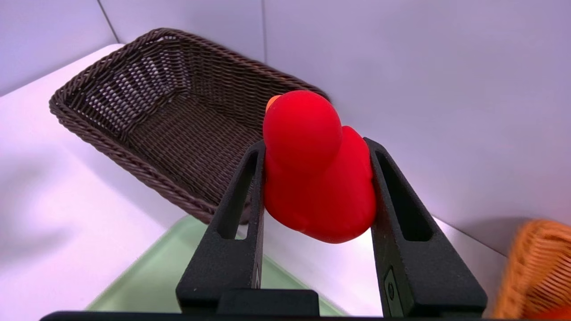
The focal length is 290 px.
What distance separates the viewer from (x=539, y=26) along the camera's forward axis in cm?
18.4

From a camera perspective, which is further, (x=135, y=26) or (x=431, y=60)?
(x=135, y=26)

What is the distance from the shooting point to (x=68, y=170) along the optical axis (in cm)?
39.3

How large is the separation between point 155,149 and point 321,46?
0.261m

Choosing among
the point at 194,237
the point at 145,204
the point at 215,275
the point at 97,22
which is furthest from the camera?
the point at 97,22

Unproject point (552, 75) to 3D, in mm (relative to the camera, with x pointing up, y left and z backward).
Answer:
(59, -181, -196)

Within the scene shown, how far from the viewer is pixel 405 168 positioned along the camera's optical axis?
33.7 centimetres

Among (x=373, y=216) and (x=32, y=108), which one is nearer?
(x=373, y=216)

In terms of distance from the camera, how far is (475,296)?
6.0 centimetres

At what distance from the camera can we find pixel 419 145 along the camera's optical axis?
0.993 ft

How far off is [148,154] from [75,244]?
134 mm

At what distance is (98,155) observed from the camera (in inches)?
16.13

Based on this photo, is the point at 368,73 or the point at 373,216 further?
the point at 368,73

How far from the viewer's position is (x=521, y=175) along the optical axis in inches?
10.03

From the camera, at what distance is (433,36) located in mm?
225

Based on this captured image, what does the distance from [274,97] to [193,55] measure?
0.485 feet

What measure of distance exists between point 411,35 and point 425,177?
16.1 cm

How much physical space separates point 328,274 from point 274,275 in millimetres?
59

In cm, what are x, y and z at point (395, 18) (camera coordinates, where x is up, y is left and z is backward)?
(11.7, -8.7, -23.4)

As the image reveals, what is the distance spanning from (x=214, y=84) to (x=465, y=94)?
0.317 metres

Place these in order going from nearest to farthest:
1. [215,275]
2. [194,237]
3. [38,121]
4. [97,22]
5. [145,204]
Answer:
[215,275]
[194,237]
[145,204]
[38,121]
[97,22]

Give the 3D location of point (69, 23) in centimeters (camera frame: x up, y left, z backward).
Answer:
(24.9, 39.2, -51.4)

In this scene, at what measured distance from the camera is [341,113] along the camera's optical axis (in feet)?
1.122
